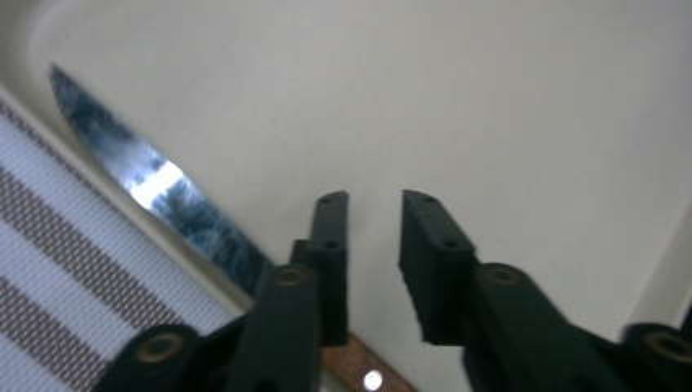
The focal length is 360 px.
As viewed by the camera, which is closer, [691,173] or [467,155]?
[467,155]

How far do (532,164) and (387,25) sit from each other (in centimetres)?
10.2

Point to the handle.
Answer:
[359,373]

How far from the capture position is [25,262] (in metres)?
0.119

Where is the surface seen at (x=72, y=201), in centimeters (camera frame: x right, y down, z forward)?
(-10.0, 0.2, 12.8)

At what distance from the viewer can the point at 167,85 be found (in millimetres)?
142

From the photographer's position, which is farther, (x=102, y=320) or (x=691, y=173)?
(x=691, y=173)

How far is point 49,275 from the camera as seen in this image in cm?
12.0

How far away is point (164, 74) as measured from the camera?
143 millimetres

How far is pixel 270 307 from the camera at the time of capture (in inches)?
2.51

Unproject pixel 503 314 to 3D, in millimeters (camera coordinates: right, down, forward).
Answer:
(27, 20, 61)

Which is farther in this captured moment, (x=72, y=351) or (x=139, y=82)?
(x=139, y=82)

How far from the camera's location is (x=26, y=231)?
0.122m

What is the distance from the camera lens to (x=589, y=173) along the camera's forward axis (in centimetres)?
19.2

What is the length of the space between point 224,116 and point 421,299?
4.27 inches

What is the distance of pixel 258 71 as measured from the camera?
0.503 ft

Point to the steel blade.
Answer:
(154, 190)

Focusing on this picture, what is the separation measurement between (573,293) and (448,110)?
0.369 ft

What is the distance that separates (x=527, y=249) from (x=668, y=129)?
0.426 feet
